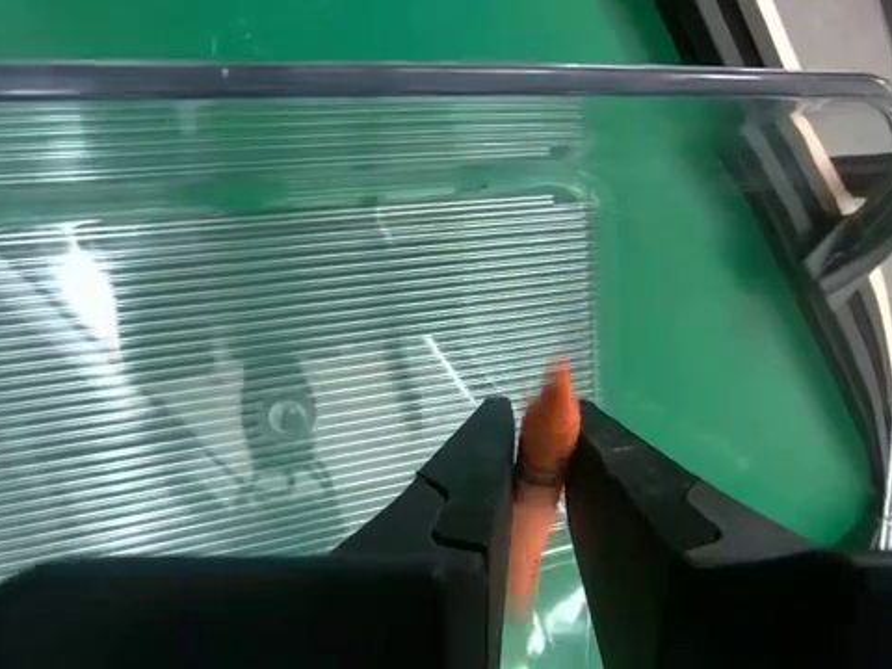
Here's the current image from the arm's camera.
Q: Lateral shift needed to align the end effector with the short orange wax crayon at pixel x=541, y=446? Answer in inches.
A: Left by 0.1 inches
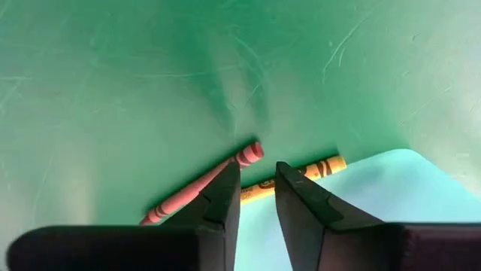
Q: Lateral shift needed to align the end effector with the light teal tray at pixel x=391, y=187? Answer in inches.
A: Right by 3.4 inches
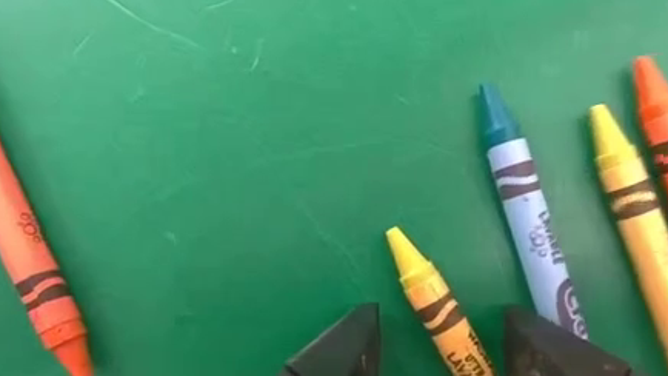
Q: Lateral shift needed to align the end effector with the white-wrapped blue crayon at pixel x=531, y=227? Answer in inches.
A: Right by 0.7 inches
